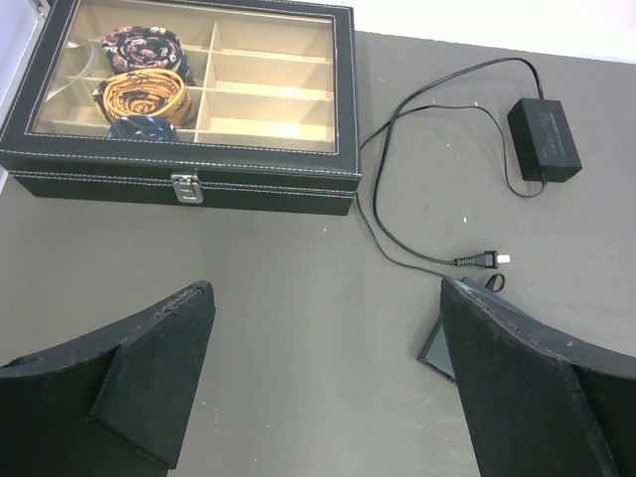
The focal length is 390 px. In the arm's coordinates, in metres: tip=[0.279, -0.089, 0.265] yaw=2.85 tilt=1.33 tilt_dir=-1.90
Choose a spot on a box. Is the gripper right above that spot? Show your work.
Box: at (206, 103)
Spot straight below the gripper: (292, 371)
Offset right in the picture ≈ -0.112 m
Offset up in the picture ≈ 0.280 m
Picture right, in the arm's axes = (cos(yaw), sin(yaw)) = (cos(2.85), sin(2.85)) = (-0.958, 0.287)
Picture up, in the arm's axes = (-sin(yaw), cos(yaw)) = (-0.287, -0.958)
Move = offset right × picture right + offset up × picture up = -0.112 × (-0.958, 0.287) + 0.280 × (-0.287, -0.958) = (0.027, -0.300) m
Target = tip + move = (0.279, -0.089) + (0.027, -0.300) = (0.306, -0.389) m
Distance to move = √(0.027² + (-0.300)²) = 0.301 m
Lined up (within 0.02 m)? 0.301 ≥ 0.02, so no
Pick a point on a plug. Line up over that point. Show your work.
Plug: at (489, 258)
Spot straight below the gripper: (292, 371)
Offset right in the picture ≈ 0.211 m
Offset up in the picture ≈ 0.121 m
Picture right, in the arm's axes = (cos(yaw), sin(yaw)) = (cos(2.85), sin(2.85)) = (-0.958, 0.287)
Picture up, in the arm's axes = (-sin(yaw), cos(yaw)) = (-0.287, -0.958)
Move = offset right × picture right + offset up × picture up = 0.211 × (-0.958, 0.287) + 0.121 × (-0.287, -0.958) = (-0.237, -0.055) m
Target = tip + move = (0.279, -0.089) + (-0.237, -0.055) = (0.042, -0.144) m
Distance to move = √((-0.237)² + (-0.055)²) = 0.243 m
Lined up already (within 0.02 m)? 0.243 ≥ 0.02, so no
